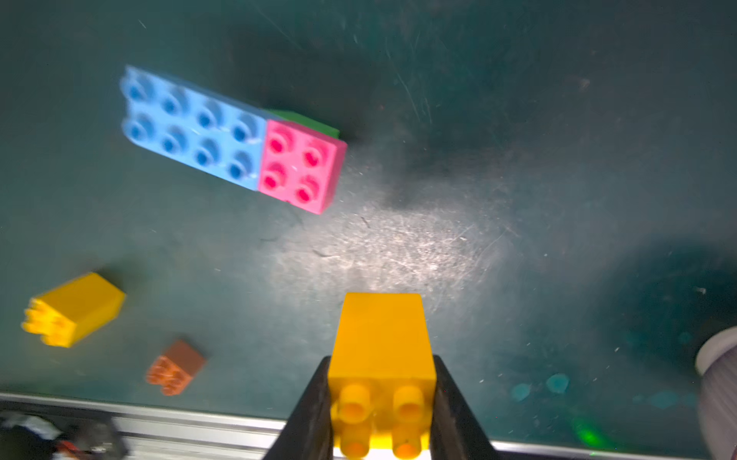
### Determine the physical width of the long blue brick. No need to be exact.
3cm.

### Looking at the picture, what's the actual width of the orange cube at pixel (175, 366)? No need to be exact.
3cm.

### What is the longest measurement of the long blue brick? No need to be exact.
6cm.

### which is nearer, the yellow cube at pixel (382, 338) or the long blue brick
The yellow cube.

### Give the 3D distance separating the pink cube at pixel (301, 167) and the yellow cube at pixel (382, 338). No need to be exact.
8cm.

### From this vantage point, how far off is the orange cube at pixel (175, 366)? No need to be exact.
23cm.

